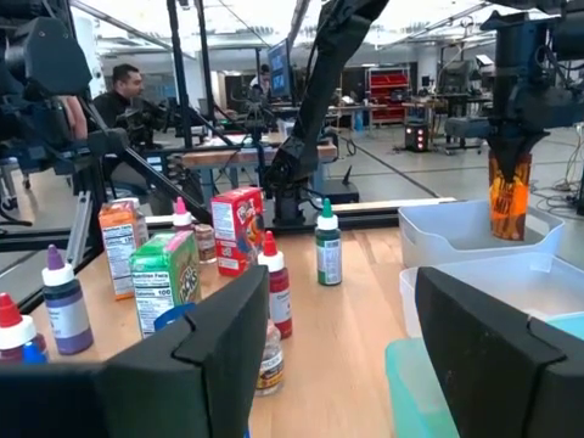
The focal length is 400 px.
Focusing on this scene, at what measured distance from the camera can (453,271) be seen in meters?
0.445

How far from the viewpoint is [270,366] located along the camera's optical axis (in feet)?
1.153

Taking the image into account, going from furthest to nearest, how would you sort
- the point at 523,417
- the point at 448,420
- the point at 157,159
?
the point at 157,159 → the point at 448,420 → the point at 523,417

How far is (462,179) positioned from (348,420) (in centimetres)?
387.4

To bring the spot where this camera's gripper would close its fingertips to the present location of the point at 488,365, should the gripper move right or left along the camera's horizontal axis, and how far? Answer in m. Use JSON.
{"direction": "right", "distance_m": 0.020}

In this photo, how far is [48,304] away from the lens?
0.421 metres

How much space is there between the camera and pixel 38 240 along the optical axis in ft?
2.563

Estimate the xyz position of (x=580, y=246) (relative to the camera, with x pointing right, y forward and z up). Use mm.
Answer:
(1997, 2625, -190)

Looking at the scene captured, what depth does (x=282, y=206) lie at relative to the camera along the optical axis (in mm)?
766

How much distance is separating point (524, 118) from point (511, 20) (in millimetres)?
121

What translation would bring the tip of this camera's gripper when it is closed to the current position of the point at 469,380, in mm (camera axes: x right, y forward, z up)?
(20, -31, -15)

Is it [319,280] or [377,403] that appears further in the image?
[319,280]

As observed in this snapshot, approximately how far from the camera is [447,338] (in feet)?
0.283

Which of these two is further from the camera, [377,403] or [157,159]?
[157,159]

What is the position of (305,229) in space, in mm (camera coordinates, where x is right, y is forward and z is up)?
(28, 757, -20)

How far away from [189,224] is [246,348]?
1.743ft

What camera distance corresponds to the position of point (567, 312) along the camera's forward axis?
0.417 meters

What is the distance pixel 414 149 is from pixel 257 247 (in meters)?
4.702

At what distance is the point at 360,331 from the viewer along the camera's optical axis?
1.450ft

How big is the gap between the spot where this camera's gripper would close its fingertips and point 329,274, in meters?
0.441

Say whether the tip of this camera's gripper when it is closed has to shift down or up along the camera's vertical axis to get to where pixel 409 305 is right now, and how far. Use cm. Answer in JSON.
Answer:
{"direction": "down", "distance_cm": 7.5}

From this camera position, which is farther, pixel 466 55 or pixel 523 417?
pixel 466 55

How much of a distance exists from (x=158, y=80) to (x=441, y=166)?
10.816ft

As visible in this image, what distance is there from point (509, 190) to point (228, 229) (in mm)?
404

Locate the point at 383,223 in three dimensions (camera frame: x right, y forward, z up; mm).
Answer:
(182, 773, -8)

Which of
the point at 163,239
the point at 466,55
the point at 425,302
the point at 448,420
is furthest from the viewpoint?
the point at 466,55

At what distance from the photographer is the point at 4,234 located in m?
0.807
